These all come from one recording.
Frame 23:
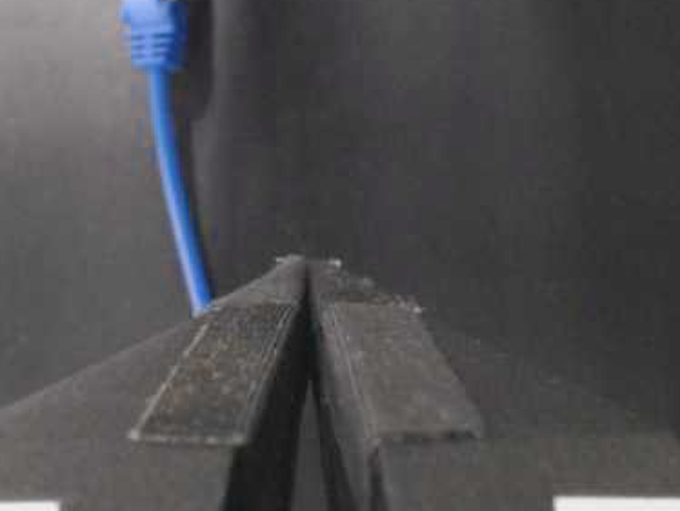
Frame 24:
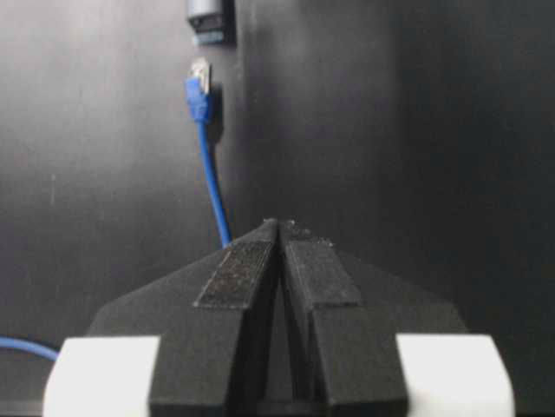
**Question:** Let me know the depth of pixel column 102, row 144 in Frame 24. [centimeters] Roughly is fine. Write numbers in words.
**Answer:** thirty-three centimetres

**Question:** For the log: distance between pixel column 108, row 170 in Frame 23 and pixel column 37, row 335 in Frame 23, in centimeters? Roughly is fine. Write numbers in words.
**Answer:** four centimetres

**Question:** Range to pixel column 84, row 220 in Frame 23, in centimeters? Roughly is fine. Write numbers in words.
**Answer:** twenty-six centimetres

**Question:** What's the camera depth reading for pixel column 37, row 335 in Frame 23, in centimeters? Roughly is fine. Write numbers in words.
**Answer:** twenty-six centimetres

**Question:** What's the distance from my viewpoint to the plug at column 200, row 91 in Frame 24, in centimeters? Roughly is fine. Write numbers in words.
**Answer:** thirty-one centimetres

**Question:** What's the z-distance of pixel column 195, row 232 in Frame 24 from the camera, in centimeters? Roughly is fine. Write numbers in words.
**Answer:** thirty-one centimetres

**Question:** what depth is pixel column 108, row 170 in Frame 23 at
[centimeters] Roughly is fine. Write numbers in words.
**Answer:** twenty-seven centimetres

